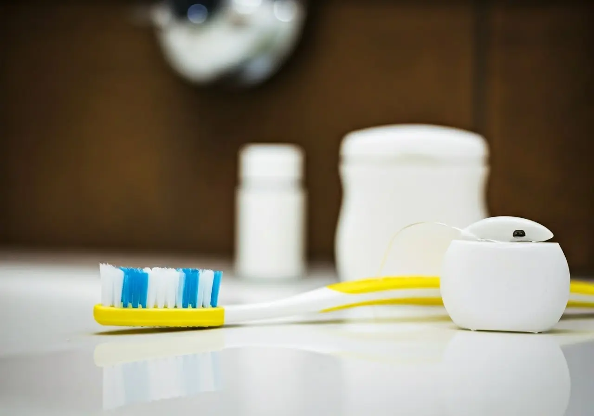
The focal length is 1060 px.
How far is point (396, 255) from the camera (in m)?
0.34
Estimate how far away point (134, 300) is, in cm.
28.4
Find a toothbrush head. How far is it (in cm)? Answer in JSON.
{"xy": [158, 297], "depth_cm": 28.6}
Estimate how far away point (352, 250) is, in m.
0.35
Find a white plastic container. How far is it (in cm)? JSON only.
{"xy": [406, 193], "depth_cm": 34.5}
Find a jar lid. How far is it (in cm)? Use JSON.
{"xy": [414, 144], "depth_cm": 34.2}
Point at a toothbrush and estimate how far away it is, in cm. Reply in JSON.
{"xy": [203, 297], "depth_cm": 29.1}
